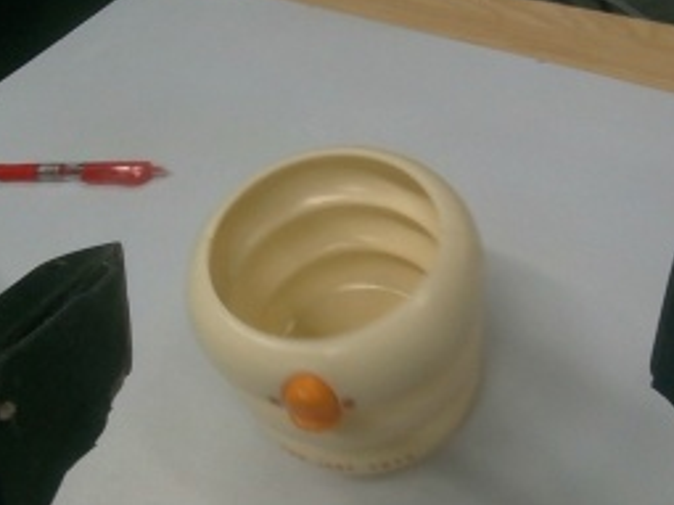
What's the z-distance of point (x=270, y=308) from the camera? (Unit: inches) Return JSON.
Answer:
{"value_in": 10.0}
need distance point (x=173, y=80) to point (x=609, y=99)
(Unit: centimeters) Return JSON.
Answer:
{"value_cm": 30.8}
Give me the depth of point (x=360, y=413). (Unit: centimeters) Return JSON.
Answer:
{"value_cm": 17.8}
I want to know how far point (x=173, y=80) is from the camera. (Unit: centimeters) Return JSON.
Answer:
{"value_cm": 43.9}
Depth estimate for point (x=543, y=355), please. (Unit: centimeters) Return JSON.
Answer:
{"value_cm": 25.5}
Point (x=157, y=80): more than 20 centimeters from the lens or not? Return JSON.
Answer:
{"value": true}
